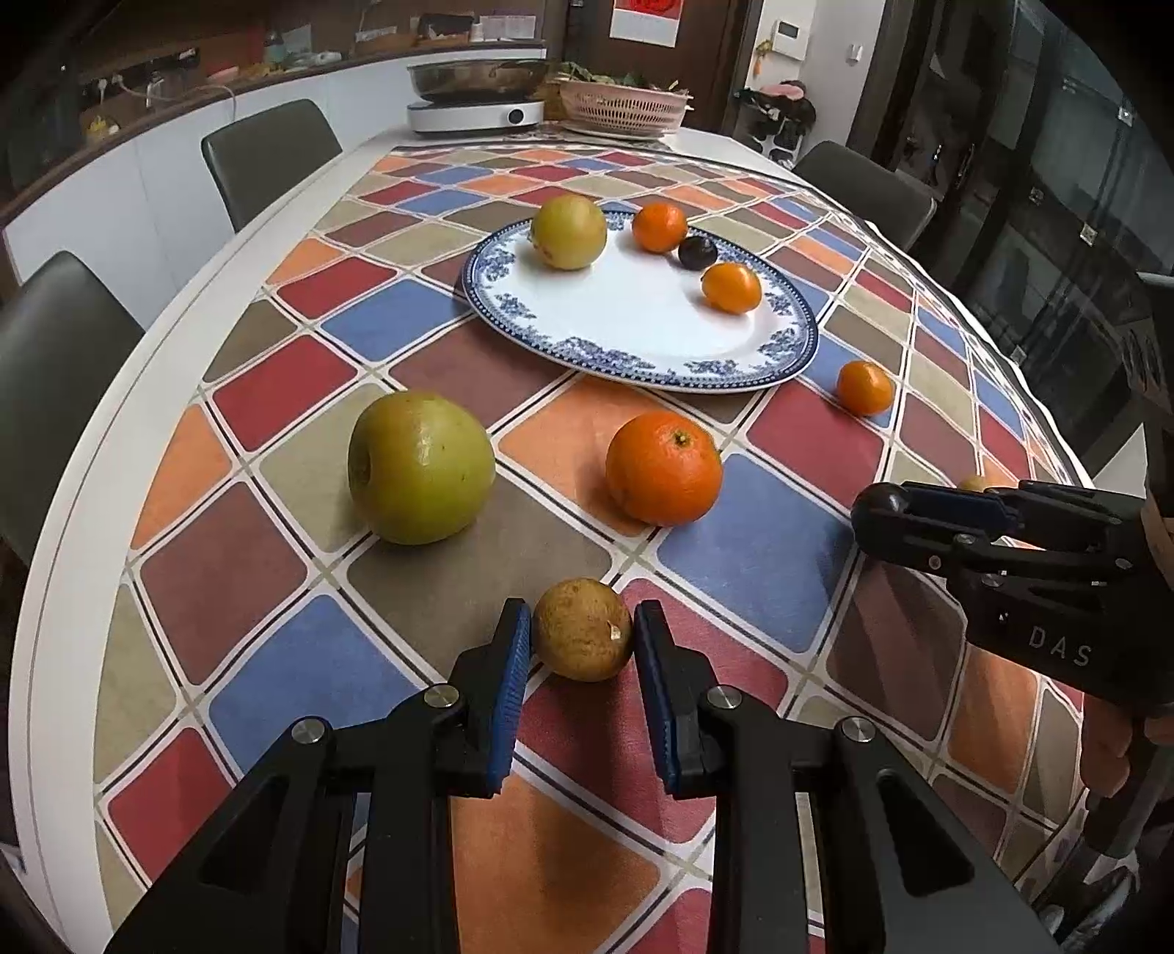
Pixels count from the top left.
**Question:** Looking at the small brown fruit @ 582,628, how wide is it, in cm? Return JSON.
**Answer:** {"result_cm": 2.6}

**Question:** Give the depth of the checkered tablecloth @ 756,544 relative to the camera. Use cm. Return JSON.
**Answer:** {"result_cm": 16.1}

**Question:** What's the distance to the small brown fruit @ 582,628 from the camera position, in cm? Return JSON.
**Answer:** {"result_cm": 10.7}

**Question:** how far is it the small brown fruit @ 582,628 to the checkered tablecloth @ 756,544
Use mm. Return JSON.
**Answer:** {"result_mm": 86}

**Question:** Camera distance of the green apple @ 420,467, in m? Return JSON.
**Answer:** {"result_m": 0.117}

